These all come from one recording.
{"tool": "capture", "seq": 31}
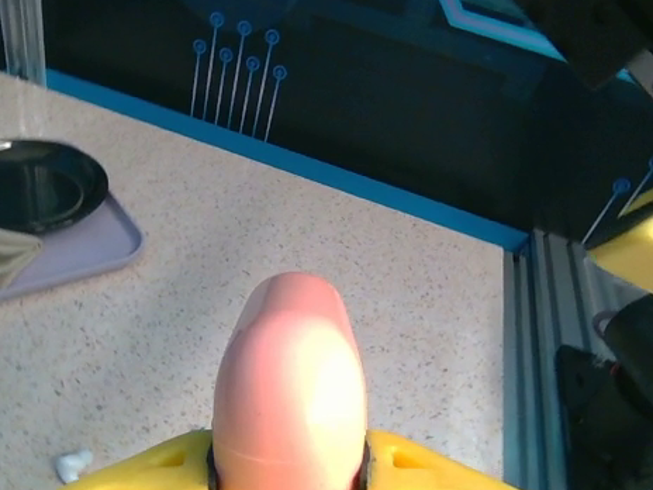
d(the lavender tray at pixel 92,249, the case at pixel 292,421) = 0.465 m
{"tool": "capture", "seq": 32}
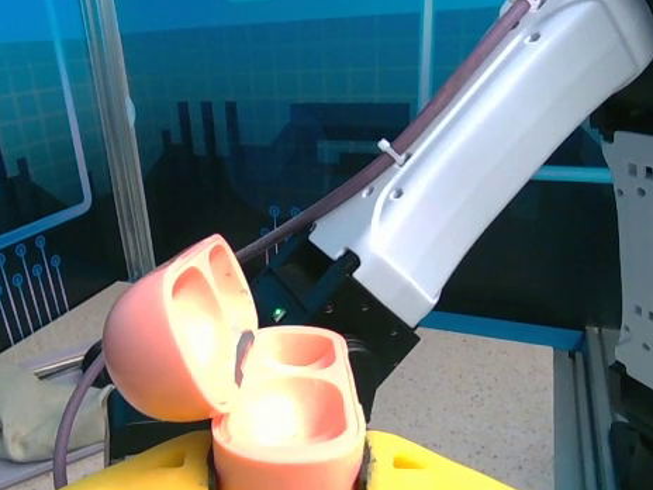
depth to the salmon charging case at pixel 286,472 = 0.065 m
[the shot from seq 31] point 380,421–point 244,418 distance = 0.374 m
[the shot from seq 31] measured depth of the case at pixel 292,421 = 0.065 m
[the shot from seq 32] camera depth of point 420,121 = 0.272 m
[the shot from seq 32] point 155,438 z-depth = 0.241 m
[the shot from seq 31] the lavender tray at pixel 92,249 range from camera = 0.481 m
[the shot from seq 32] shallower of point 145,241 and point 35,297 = Point 35,297
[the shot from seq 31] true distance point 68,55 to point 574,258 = 0.722 m
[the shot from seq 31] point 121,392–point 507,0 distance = 0.530 m
